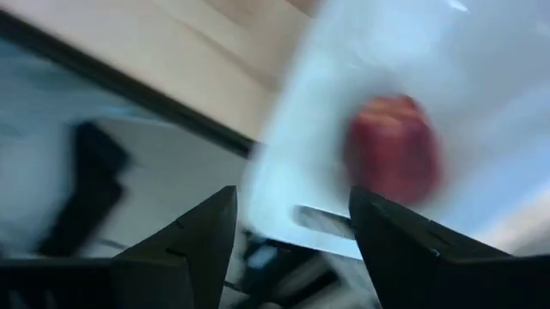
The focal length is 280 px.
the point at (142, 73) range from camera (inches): 7.7
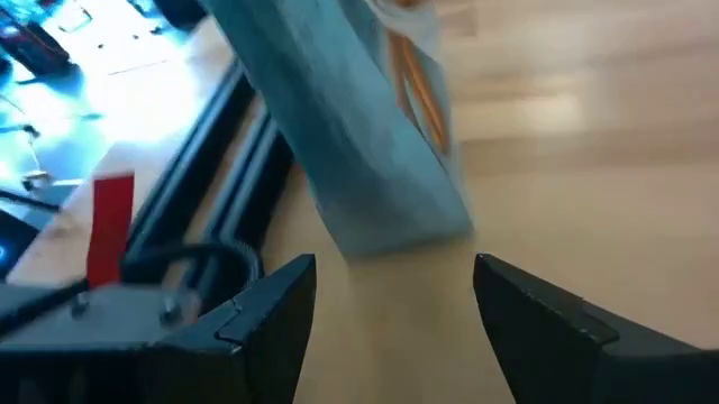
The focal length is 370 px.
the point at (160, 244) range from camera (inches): 7.5
